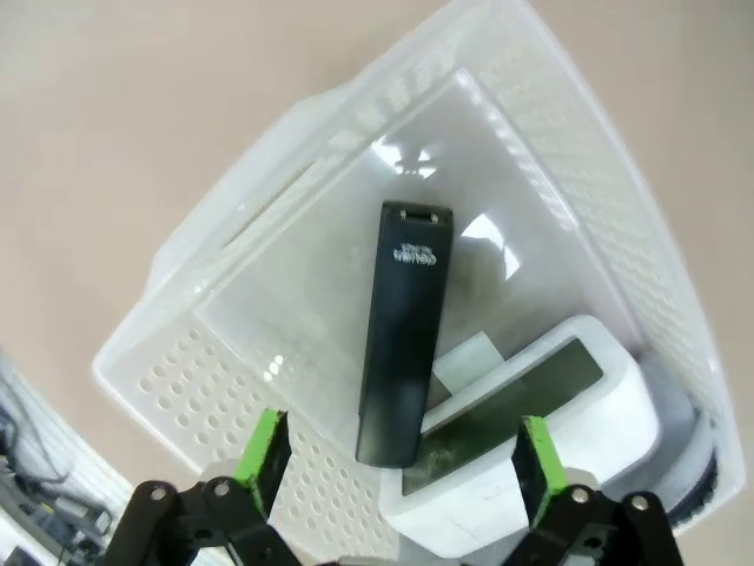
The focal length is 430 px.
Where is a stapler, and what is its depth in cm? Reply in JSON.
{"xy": [403, 330], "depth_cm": 18.0}
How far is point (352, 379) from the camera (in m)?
0.237
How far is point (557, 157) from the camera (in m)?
0.180
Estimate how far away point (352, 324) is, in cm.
22.5
